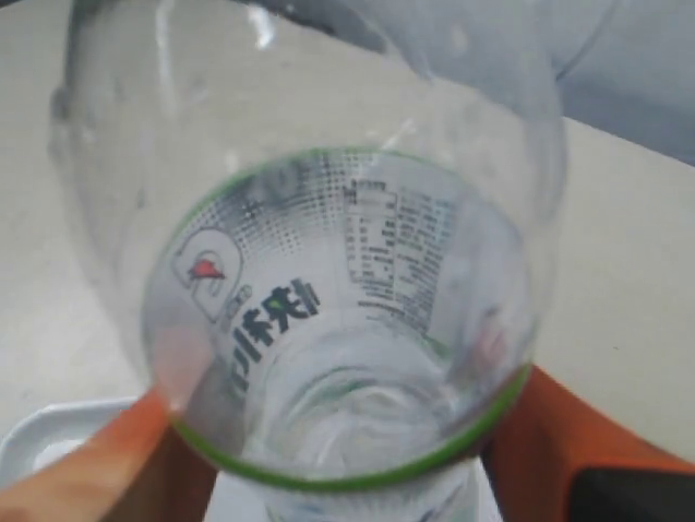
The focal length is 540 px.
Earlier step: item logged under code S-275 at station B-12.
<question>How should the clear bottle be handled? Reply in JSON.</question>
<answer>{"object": "clear bottle", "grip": "gentle, from both sides", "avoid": "squeezing hard enough to dent the plastic"}</answer>
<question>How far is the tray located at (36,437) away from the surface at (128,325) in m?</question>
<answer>0.078</answer>
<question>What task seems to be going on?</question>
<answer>The gripper seems to be grasping or moving a clear plastic bottle.</answer>
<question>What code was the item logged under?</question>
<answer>S-275</answer>
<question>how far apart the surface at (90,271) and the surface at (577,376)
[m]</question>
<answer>0.326</answer>
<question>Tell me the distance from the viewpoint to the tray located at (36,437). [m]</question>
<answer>0.295</answer>
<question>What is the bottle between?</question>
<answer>The bottle is between the two orange gripper fingers.</answer>
